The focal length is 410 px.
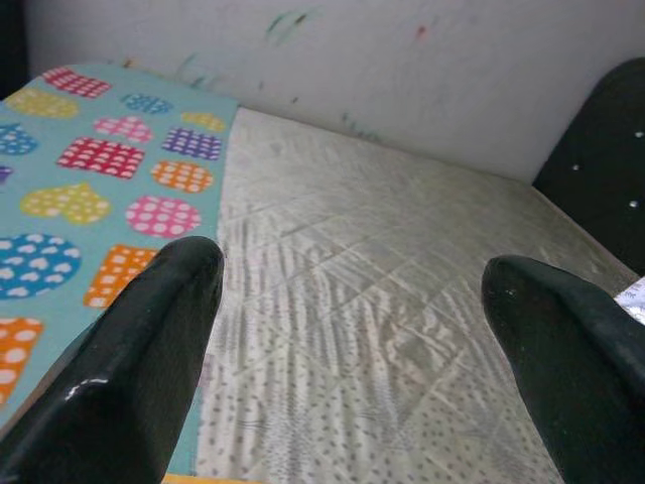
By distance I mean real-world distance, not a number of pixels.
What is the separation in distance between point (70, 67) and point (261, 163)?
584 mm

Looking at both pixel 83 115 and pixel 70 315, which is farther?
pixel 83 115

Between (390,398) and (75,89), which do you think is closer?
(390,398)

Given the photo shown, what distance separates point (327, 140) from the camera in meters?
1.317

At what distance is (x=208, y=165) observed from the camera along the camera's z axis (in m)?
0.917

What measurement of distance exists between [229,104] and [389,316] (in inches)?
35.26

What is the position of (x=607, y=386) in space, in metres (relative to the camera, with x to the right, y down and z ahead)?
(0.041, 0.021, 0.062)

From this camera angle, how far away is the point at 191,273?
0.082m

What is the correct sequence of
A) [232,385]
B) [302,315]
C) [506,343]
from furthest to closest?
[302,315], [232,385], [506,343]

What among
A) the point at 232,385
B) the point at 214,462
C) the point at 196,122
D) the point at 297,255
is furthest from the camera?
the point at 196,122

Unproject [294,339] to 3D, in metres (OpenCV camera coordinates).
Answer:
(-0.050, 0.136, 0.591)

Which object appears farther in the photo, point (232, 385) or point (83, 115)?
point (83, 115)

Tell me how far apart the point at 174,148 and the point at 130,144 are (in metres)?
0.092

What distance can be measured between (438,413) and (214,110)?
100.6 centimetres

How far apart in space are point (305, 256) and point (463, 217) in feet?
1.955

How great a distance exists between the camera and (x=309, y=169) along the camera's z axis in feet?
3.550

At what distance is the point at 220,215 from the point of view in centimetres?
78.3

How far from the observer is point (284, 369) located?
0.542 m

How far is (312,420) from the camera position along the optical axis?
494mm

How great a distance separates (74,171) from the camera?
74.4cm

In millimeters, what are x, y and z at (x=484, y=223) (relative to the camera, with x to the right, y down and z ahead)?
(446, -62, 1187)

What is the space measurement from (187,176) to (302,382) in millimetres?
522

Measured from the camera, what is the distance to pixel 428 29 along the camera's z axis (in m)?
1.308
